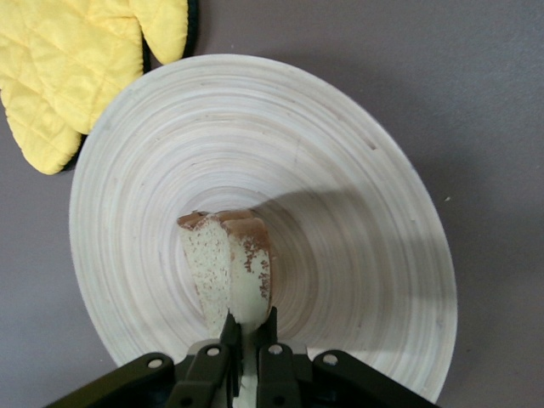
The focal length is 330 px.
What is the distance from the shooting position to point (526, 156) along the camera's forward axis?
0.587 ft

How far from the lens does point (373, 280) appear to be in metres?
0.204

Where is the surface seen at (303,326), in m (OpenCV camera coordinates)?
(0.022, 0.090, 0.243)

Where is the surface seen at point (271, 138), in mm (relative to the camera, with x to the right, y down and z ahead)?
(-2, -43, 210)

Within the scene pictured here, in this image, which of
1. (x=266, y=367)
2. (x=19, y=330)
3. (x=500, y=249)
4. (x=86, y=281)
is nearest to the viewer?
(x=266, y=367)

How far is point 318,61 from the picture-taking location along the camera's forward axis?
215 mm

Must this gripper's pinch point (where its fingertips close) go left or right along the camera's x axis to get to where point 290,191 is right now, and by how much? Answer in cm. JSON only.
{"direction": "right", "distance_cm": 2.2}

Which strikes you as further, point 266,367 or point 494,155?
point 494,155

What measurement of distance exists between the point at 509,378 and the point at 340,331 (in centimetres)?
10.6

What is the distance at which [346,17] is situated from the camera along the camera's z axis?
0.202 meters

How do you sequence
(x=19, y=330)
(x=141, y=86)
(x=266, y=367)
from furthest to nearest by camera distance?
(x=19, y=330) → (x=141, y=86) → (x=266, y=367)

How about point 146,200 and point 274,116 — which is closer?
point 274,116

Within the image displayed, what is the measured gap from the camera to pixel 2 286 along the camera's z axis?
0.435 m

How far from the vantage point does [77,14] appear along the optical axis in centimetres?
25.6

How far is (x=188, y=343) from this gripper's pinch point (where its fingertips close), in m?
0.154

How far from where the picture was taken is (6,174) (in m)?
0.380

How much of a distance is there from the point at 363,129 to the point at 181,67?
0.119m

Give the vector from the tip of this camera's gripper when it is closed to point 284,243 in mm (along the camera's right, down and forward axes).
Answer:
(18, -33, 72)

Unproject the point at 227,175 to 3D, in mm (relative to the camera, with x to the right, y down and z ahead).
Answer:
(-34, -22, 239)

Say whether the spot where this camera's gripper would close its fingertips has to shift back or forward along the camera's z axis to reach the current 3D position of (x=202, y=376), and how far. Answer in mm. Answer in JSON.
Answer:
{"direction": "back", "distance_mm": 62}

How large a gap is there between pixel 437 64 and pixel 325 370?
17.6 cm

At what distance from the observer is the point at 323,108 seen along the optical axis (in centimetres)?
17.9

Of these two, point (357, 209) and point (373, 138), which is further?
point (357, 209)

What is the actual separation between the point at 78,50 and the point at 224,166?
0.156 metres

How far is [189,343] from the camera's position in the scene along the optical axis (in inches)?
11.36

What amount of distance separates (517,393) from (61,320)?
452mm

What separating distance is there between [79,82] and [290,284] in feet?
0.768
